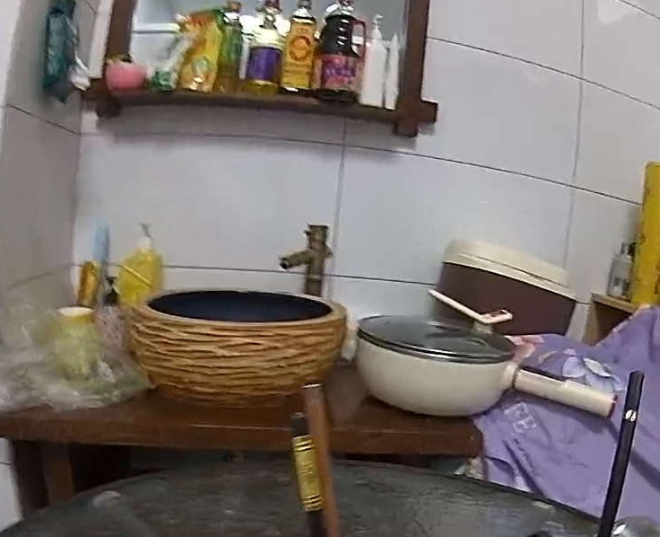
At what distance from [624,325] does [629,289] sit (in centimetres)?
15.1

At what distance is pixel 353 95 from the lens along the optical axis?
111.7 centimetres

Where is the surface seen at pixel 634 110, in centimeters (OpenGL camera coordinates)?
(82.2, 48.0, -131.9)

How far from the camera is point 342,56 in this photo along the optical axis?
1090 millimetres

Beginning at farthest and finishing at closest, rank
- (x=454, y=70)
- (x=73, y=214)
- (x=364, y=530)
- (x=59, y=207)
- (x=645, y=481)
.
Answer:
(x=454, y=70), (x=73, y=214), (x=59, y=207), (x=645, y=481), (x=364, y=530)

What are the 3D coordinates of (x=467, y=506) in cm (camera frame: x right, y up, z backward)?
(16.4, -27.5, -59.0)

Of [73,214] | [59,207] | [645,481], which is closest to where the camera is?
[645,481]

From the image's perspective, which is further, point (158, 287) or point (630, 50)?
point (630, 50)

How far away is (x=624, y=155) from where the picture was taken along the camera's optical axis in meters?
1.330

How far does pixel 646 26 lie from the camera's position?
1300 millimetres

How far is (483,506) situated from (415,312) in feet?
2.359

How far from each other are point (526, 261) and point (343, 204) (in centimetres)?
42.0

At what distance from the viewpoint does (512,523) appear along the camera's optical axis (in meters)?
0.558

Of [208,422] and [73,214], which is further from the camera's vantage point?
[73,214]

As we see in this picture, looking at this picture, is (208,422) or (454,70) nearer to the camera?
(208,422)

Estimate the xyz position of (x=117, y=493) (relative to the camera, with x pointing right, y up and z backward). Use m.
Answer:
(-0.244, -0.244, -0.551)

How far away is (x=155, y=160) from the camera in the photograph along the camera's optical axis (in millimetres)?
1174

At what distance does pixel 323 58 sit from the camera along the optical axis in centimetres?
109.8

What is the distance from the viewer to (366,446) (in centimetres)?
80.4

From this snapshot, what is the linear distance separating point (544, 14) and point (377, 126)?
56.6 cm

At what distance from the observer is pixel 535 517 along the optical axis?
0.572 metres

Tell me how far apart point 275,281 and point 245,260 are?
0.272ft

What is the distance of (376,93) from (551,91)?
0.483m
